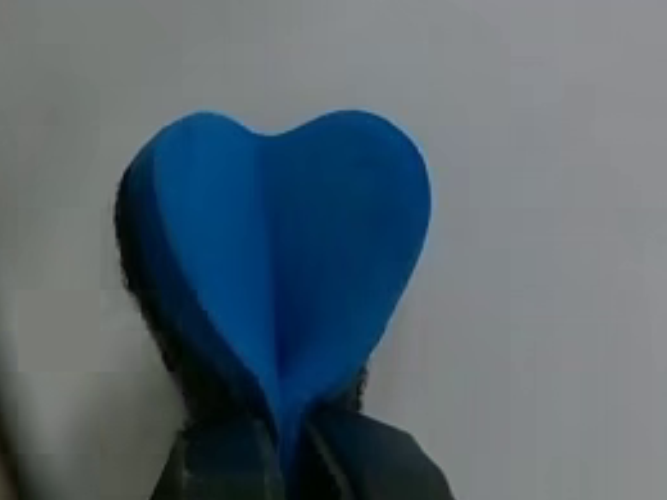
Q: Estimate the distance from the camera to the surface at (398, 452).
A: 81 mm.
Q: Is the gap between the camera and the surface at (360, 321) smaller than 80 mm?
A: No.
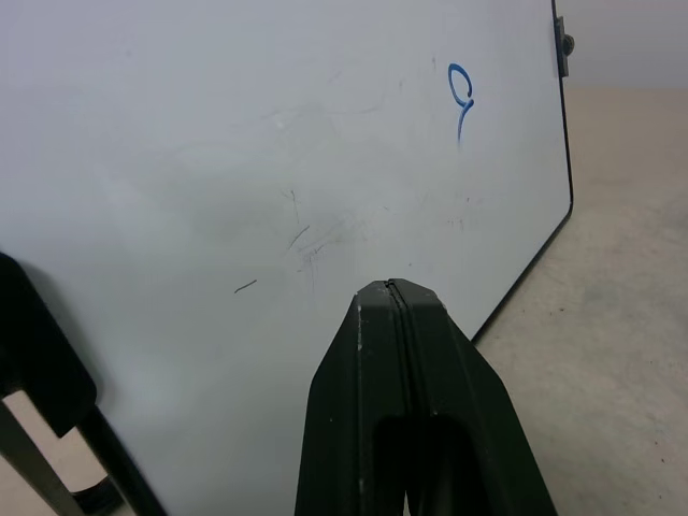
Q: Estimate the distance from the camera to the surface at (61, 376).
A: 82 mm.
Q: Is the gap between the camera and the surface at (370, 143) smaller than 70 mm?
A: No.
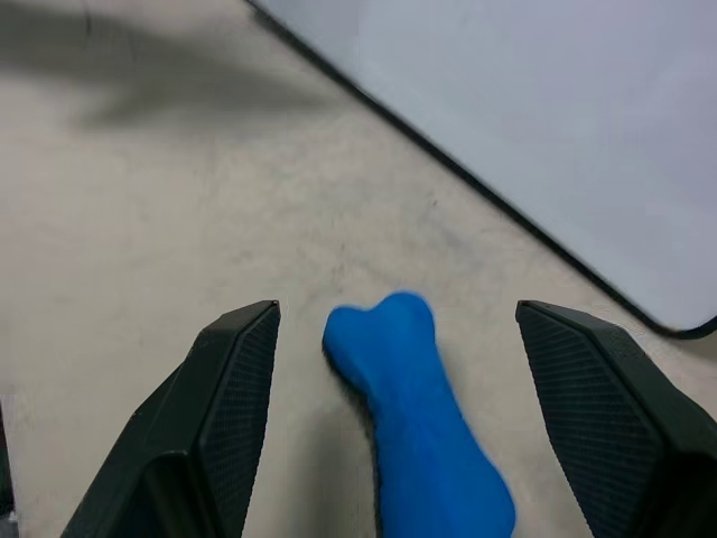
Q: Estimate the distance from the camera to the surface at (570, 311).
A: 92 mm.
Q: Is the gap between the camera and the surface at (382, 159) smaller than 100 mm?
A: No.
